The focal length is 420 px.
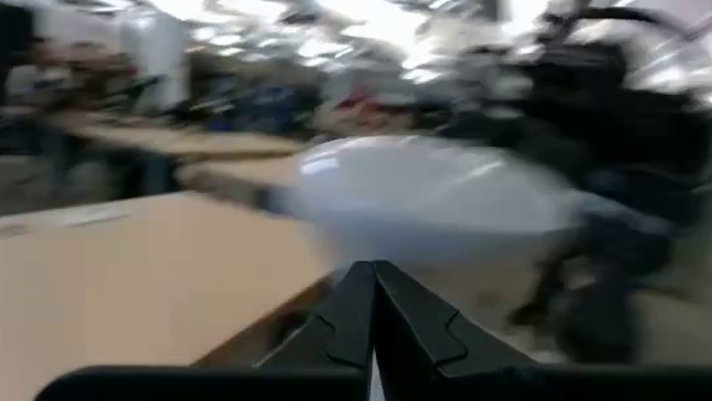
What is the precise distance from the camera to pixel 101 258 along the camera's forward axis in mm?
800

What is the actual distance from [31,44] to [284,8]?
8.519 ft

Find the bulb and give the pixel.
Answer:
(440, 210)

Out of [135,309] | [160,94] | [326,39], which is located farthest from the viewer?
[326,39]

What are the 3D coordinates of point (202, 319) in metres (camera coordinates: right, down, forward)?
(-0.242, 0.189, 0.649)

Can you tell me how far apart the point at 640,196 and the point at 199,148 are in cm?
241.3

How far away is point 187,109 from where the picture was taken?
3.726m

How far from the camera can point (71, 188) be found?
10.437 feet

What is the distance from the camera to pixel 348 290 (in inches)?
3.31

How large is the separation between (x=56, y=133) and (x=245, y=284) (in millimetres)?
2624

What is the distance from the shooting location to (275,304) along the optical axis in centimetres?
75.1

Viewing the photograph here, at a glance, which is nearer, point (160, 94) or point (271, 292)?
point (271, 292)

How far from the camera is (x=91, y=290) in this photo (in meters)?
0.674

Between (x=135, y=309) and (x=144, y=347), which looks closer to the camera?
(x=144, y=347)

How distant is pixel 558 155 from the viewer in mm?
247

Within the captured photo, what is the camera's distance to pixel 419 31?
15.542 feet

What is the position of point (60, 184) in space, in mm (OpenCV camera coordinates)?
(-2097, -110, 2861)

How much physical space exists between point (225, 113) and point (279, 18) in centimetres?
151.5
